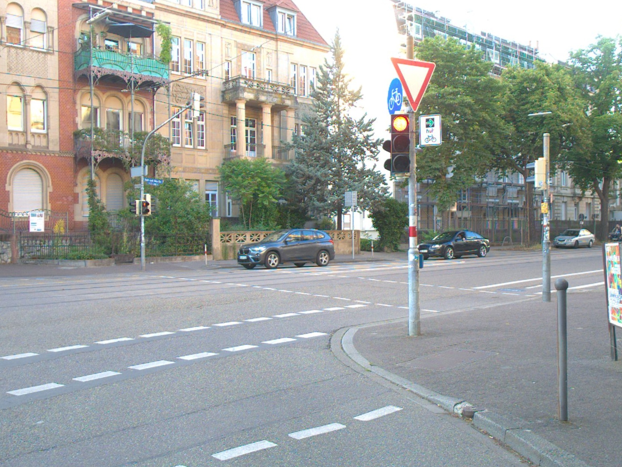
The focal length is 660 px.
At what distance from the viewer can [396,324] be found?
35.5 ft

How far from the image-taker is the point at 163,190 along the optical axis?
1320 inches

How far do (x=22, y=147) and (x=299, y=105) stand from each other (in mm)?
18760

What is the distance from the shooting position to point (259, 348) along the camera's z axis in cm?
873

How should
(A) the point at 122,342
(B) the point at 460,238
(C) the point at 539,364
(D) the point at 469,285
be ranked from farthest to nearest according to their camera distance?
(B) the point at 460,238
(D) the point at 469,285
(A) the point at 122,342
(C) the point at 539,364

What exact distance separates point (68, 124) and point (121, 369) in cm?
2925

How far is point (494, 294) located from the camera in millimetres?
16091

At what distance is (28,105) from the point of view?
108 feet

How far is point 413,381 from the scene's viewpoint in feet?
21.9

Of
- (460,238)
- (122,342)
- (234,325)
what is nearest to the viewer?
(122,342)

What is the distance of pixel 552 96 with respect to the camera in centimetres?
4386

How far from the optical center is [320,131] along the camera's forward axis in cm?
3986

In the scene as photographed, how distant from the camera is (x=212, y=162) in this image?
40335mm

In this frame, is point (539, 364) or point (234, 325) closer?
point (539, 364)

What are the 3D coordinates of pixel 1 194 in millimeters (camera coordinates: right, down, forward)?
(-14766, -1781, 31951)

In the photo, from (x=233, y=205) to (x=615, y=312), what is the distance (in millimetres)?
34005

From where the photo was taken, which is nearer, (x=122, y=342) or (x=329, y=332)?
(x=122, y=342)

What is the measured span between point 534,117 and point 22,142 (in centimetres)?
3195

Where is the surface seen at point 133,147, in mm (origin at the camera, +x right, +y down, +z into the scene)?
(-9245, -4284, 34581)

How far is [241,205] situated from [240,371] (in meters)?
32.3

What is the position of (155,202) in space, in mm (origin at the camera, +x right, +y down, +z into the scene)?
(-7867, -1518, 33591)

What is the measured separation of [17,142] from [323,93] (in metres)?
21.3

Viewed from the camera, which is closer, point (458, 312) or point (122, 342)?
point (122, 342)
